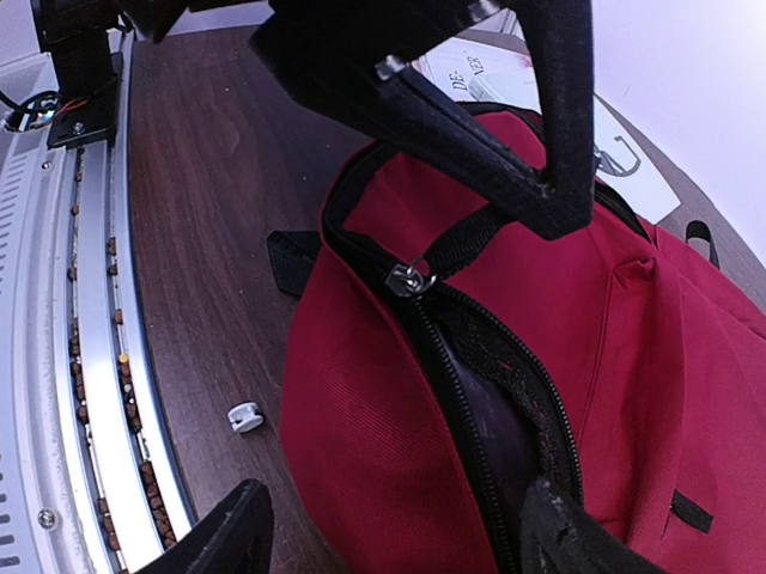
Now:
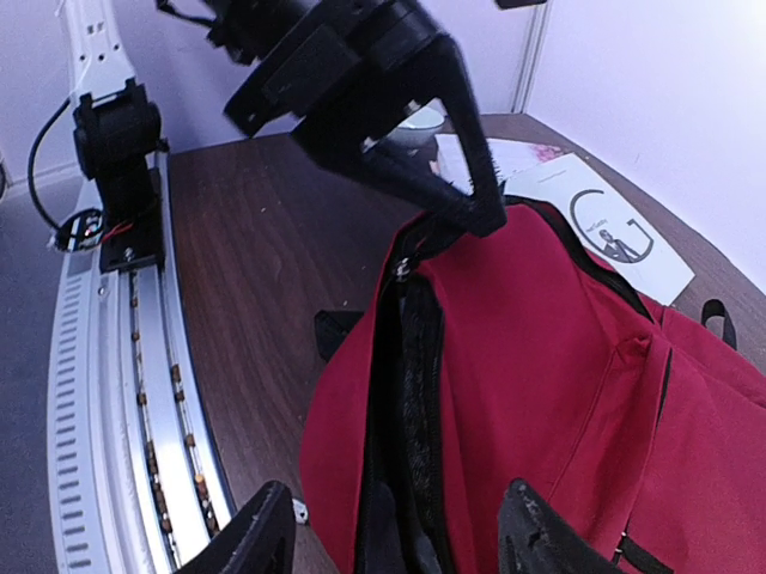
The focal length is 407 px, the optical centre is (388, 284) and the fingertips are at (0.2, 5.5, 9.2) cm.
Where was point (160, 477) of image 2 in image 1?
[82, 359]
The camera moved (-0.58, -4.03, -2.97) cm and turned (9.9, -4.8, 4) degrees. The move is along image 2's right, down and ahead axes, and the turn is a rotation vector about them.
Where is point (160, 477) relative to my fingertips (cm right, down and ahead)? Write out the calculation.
Match in image 1: (82, 359)
Lens distortion: too large to triangulate
Depth ≈ 21.4 cm
Right of the camera ≈ -14.8 cm
Down from the camera ≈ 12.6 cm
Offset = (right, down, depth) - fingertips = (-14.8, 12.6, 21.4) - (0.2, 5.5, 9.2) = (-15.0, 7.1, 12.2) cm
Between the fingers? no
